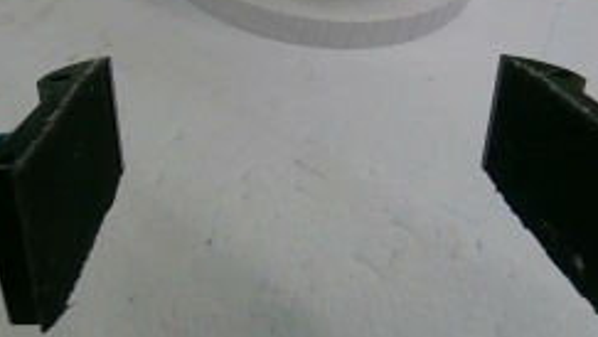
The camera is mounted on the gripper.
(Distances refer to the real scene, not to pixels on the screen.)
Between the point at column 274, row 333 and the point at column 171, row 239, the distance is 4.2 centimeters.
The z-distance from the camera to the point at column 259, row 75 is 21.0 centimeters.
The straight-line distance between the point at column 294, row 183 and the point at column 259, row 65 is 5.7 centimeters.
